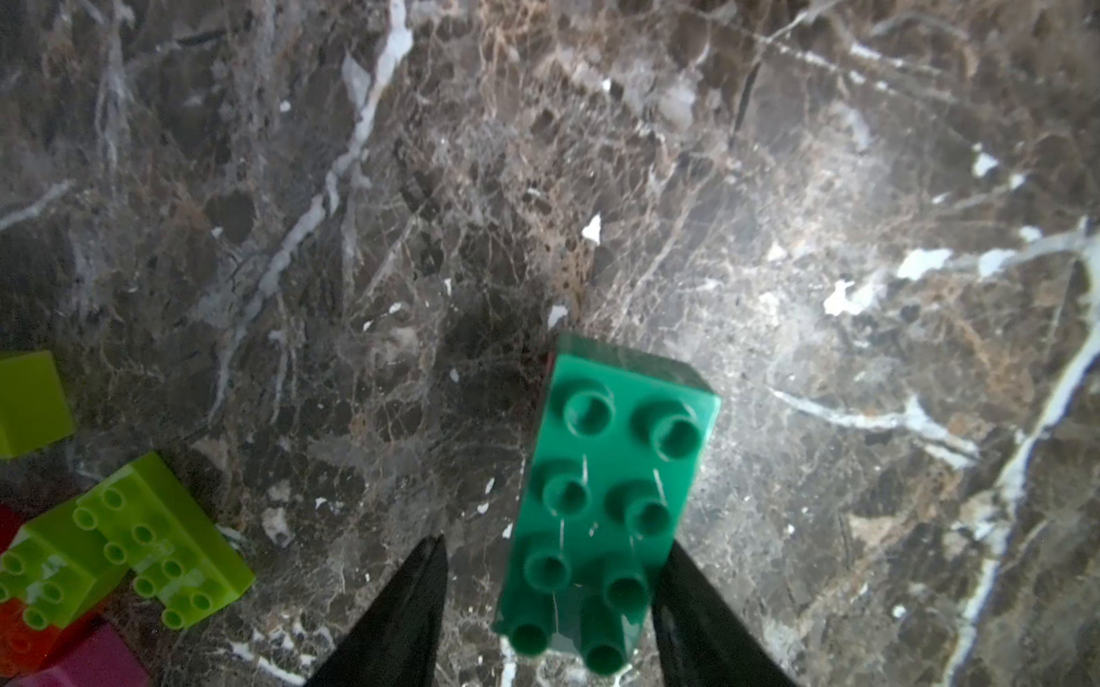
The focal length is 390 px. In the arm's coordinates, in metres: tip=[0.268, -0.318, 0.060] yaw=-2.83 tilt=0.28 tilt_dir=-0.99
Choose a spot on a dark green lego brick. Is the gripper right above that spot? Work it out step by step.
Dark green lego brick: pixel (628, 404)
Spot straight below the gripper: (541, 551)
Gap right in the picture ≈ 0.018 m
Gap up in the picture ≈ 0.042 m
Picture right, in the arm's axes = (cos(yaw), sin(yaw)) = (cos(-2.83), sin(-2.83)) = (-0.952, -0.307)
Picture up, in the arm's axes = (-sin(yaw), cos(yaw)) = (0.307, -0.952)
Move = gap right * picture right + gap up * picture up = 0.018 * (-0.952, -0.307) + 0.042 * (0.307, -0.952) = (-0.004, -0.046) m
Goal = tip + move = (0.268, -0.318) + (-0.004, -0.046) = (0.264, -0.364) m
Length of the move = sqrt((-0.004)^2 + (-0.046)^2) = 0.046 m
Lined up (within 0.02 m)? 0.046 >= 0.02, so no
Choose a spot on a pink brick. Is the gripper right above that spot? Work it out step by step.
Pink brick: pixel (101, 664)
Spot straight below the gripper: (541, 551)
Gap right in the picture ≈ -0.193 m
Gap up in the picture ≈ -0.094 m
Picture right, in the arm's axes = (cos(yaw), sin(yaw)) = (cos(-2.83), sin(-2.83)) = (-0.952, -0.307)
Picture up, in the arm's axes = (-sin(yaw), cos(yaw)) = (0.307, -0.952)
Move = gap right * picture right + gap up * picture up = -0.193 * (-0.952, -0.307) + (-0.094) * (0.307, -0.952) = (0.155, 0.149) m
Goal = tip + move = (0.268, -0.318) + (0.155, 0.149) = (0.423, -0.169) m
Length of the move = sqrt(0.155^2 + 0.149^2) = 0.215 m
Lined up (within 0.02 m)? 0.215 >= 0.02, so no
